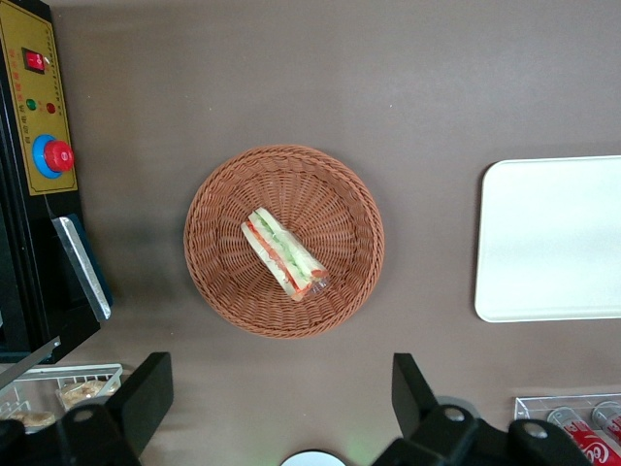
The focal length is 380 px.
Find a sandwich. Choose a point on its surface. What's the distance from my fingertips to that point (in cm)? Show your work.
Where the fingertips would meet: at (285, 358), depth ≈ 16.3 cm
Sandwich: at (283, 253), depth ≈ 51.1 cm
Ahead = object depth - fingertip depth = 51.1 - 16.3 = 34.8 cm
Right of the fingertips ≈ -2.8 cm
Down from the fingertips ≈ -3.1 cm
Total distance = √(ahead² + right² + down²) = √(34.8² + (-2.8)² + (-3.1)²) = 35.0 cm
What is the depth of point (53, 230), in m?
0.507
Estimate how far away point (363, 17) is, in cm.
52.3
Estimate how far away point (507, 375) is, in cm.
65.4
